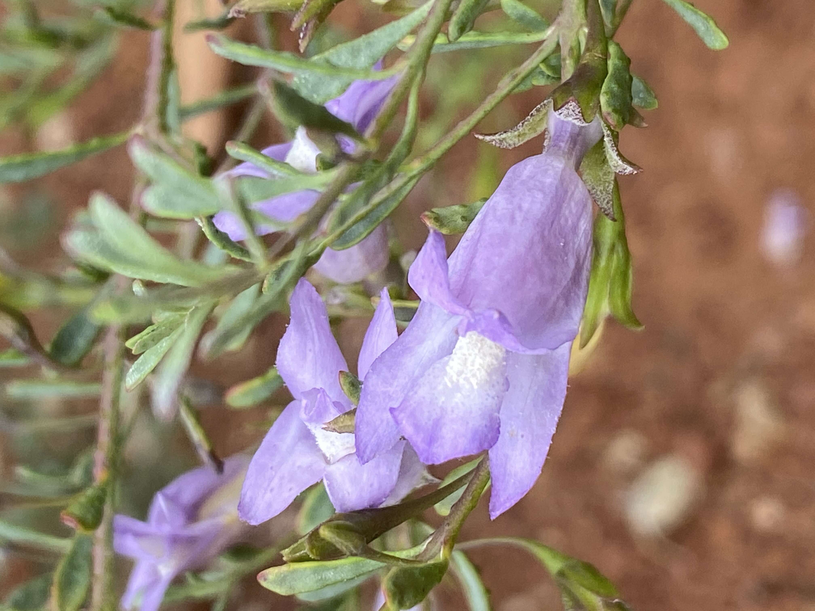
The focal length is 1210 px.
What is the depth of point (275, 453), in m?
0.09
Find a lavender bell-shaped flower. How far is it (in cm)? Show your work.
Position in the image: (493, 327)
Endpoints: (434, 461), (574, 122)
Size in pixels = √((574 − 434)² + (461 − 122)²) = 367 px
Actual size ≈ 2.3 cm
Distance = focal length × actual size ÷ size in pixels = 1210 × 2.3 ÷ 367 = 7.6 cm
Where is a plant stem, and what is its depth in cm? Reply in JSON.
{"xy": [458, 514], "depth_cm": 8.2}
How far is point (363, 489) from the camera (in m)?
0.08
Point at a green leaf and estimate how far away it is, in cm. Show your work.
Position in the image: (285, 60)
Endpoints: (207, 42), (386, 77)
Size in pixels = √((386 − 207)² + (77 − 42)²) = 182 px
Actual size ≈ 1.2 cm
Distance = focal length × actual size ÷ size in pixels = 1210 × 1.2 ÷ 182 = 8.0 cm
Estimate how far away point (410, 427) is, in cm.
7.4
